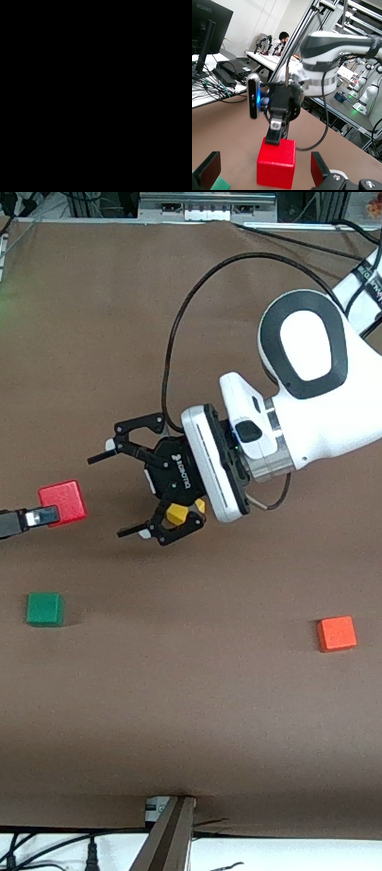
the red block at pixel (276, 162) depth estimate ... 27.0 centimetres.
the point at (289, 132) depth (from camera) ... 92.0 centimetres.
greater camera distance (the point at (334, 61), the point at (307, 159)) ... The point at (307, 159).
